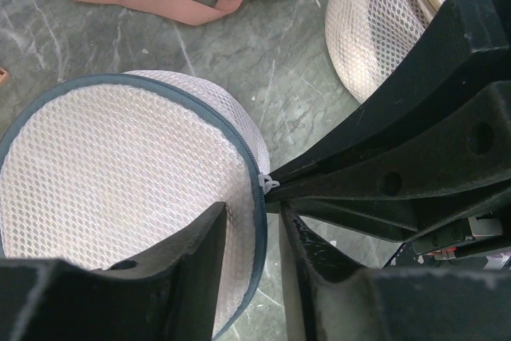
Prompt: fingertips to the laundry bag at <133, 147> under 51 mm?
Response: Nope

